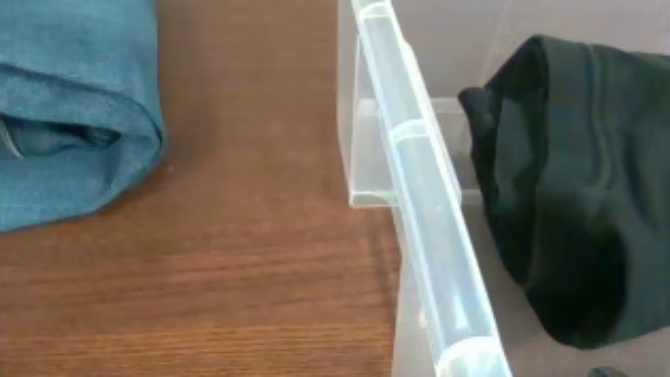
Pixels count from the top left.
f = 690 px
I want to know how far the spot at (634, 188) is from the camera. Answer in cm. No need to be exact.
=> 26cm
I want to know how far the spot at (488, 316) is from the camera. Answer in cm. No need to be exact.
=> 12cm
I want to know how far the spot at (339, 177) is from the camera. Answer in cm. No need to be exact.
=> 34cm
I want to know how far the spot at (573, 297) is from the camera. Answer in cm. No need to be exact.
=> 27cm
